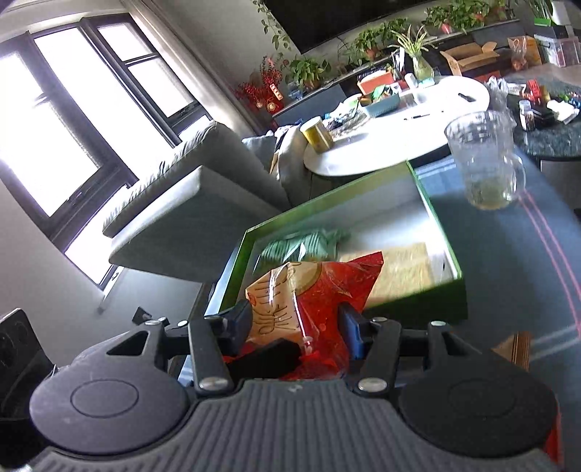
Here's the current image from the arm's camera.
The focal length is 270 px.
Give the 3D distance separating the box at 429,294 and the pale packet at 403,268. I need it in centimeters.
About 7 cm apart.
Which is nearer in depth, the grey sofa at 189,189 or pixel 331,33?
The grey sofa at 189,189, by the look of it.
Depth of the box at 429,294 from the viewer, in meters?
It's about 0.19 m away.
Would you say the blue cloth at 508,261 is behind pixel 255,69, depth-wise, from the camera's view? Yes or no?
No
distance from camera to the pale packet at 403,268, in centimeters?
The camera is 25 cm from the pale packet at 403,268.
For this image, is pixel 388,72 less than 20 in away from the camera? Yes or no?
No
